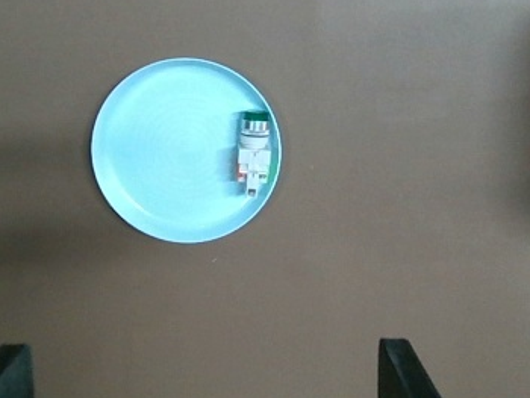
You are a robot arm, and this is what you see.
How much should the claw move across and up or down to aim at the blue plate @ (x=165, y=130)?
left: 0.070 m, up: 0.028 m
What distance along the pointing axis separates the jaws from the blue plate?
0.422 m
